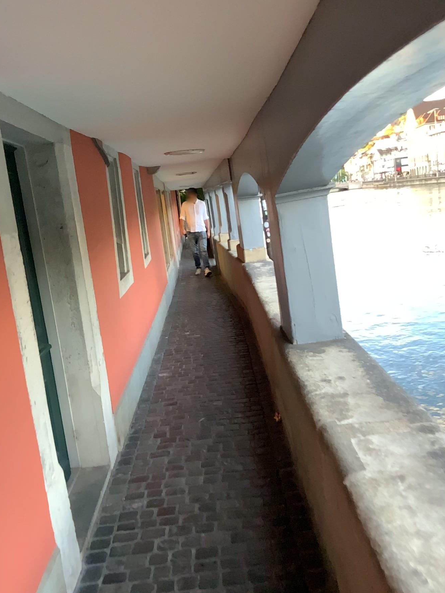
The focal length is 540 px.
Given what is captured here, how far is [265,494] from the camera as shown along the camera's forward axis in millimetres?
2754

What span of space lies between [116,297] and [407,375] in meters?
2.41

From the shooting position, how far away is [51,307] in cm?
299

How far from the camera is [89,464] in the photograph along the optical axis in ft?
10.3

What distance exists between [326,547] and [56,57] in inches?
79.4

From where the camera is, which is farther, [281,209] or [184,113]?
[281,209]

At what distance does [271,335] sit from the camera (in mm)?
3671

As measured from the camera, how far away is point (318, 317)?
3.01m

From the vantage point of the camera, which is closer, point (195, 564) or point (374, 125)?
point (374, 125)

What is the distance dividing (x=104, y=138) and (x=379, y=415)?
260cm

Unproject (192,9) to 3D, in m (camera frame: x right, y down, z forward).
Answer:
(-0.07, -0.72, 1.33)

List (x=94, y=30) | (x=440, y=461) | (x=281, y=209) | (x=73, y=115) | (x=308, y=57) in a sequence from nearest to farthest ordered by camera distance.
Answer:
1. (x=94, y=30)
2. (x=308, y=57)
3. (x=440, y=461)
4. (x=73, y=115)
5. (x=281, y=209)

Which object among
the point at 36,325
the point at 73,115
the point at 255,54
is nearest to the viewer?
the point at 255,54

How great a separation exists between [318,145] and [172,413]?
8.29ft

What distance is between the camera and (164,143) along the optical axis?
13.7 feet

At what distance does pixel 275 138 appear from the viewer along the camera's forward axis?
247 cm

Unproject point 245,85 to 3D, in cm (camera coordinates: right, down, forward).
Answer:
(10, -88, 222)

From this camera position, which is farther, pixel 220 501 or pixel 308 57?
pixel 220 501

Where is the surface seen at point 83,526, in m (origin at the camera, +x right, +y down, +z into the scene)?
(-0.66, 1.10, 2.59)

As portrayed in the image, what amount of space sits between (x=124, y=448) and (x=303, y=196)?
6.37ft

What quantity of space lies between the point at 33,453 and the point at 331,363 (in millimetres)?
1416

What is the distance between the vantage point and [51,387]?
7.41 ft

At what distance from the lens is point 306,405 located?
7.39 ft
